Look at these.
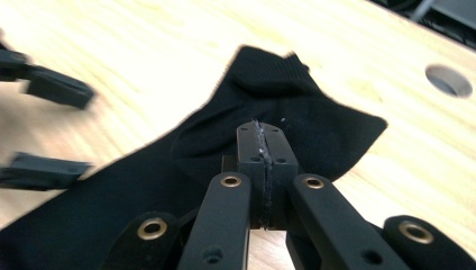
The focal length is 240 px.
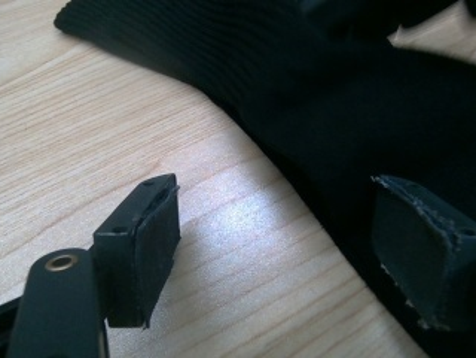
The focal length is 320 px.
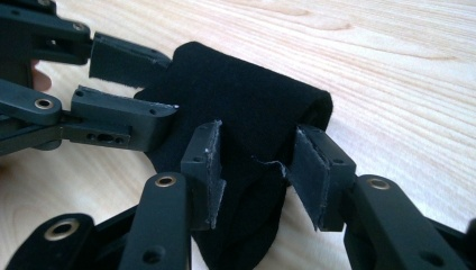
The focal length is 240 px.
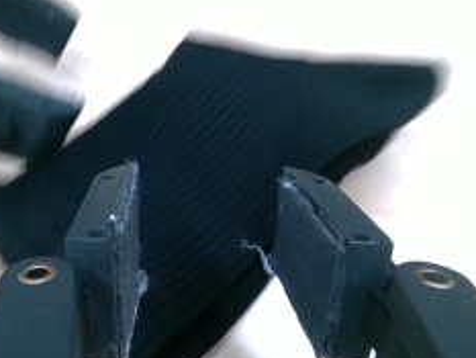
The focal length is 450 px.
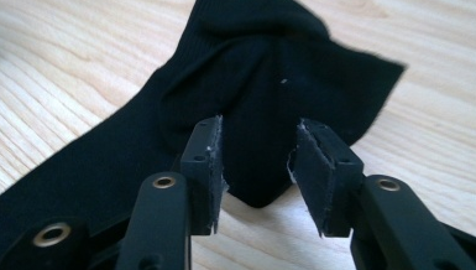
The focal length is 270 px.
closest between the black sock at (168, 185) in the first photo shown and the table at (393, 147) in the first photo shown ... The black sock.
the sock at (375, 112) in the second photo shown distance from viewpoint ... 4.3 inches.
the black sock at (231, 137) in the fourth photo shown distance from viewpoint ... 6.4 inches.
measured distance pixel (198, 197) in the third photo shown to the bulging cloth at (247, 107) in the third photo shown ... 1.6 inches.
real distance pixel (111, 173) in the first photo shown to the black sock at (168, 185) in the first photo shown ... 1.6 inches.
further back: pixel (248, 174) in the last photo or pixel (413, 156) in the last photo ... Pixel (413, 156) in the last photo.
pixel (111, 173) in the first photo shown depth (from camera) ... 6.6 inches.
